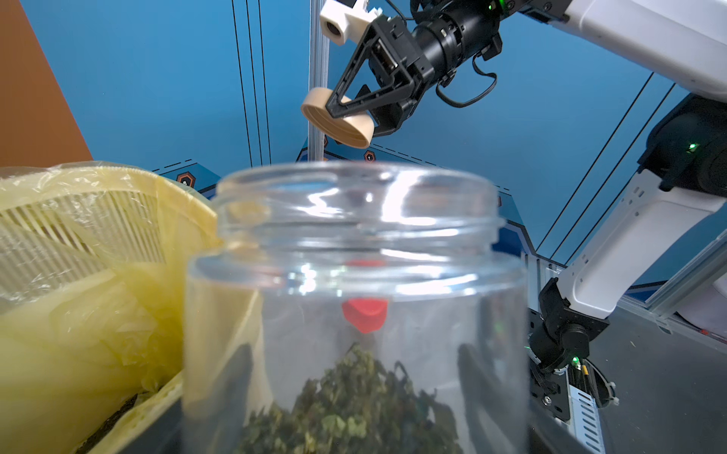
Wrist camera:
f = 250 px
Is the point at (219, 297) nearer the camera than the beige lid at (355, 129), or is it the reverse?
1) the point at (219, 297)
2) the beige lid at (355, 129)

1

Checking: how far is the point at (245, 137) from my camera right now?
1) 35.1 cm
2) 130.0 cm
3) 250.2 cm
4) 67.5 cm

4

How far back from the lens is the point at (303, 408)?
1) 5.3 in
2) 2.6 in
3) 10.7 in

2

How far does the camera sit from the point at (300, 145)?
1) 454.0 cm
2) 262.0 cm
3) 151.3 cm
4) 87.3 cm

4

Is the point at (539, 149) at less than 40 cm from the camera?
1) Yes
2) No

2

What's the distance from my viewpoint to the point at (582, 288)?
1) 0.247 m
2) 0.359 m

2

